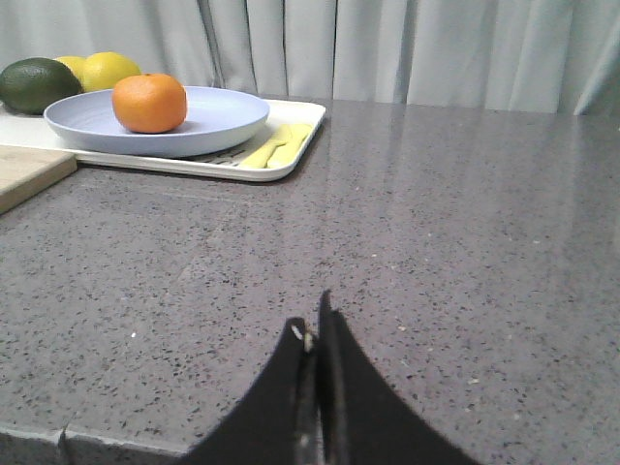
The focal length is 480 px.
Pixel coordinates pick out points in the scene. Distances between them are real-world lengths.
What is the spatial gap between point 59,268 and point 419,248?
22.8cm

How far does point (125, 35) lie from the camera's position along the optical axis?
75.5 cm

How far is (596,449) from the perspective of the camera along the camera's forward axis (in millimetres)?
185

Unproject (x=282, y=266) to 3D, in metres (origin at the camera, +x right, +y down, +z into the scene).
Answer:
(-0.015, 0.028, 0.296)

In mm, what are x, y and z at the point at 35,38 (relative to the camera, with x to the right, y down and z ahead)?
(-439, -296, 779)

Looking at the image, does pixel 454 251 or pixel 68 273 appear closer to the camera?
pixel 68 273

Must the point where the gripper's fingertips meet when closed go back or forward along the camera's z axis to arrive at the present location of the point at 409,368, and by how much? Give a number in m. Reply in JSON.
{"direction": "forward", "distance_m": 0.105}

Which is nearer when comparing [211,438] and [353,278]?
[211,438]

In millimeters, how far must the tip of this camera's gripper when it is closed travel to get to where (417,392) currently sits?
111

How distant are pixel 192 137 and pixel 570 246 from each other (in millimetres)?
310

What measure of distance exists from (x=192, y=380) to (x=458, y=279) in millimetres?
166

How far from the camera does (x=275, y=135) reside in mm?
525

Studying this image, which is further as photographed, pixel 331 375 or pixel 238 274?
pixel 238 274

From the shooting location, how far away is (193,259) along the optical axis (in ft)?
0.988

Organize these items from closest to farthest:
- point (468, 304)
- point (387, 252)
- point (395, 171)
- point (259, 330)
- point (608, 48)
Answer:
1. point (259, 330)
2. point (468, 304)
3. point (387, 252)
4. point (395, 171)
5. point (608, 48)

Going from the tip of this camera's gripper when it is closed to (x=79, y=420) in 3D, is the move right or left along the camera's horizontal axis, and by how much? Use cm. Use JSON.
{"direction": "left", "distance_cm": 9.3}

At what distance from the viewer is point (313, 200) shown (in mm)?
389

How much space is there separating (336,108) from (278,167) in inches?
10.75

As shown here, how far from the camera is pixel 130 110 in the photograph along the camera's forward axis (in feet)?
1.557

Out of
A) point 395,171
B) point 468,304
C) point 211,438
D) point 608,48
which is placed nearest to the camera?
point 211,438

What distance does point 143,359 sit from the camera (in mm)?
222

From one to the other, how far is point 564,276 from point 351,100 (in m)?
0.504

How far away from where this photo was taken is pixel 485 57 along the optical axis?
0.674 meters

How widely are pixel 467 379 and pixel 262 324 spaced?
0.334ft

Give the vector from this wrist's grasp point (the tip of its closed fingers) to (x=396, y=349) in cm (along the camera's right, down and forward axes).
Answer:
(4.1, 3.0, 11.6)

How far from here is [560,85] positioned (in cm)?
66.6

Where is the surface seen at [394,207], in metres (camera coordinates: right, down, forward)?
(0.070, -0.011, 0.381)
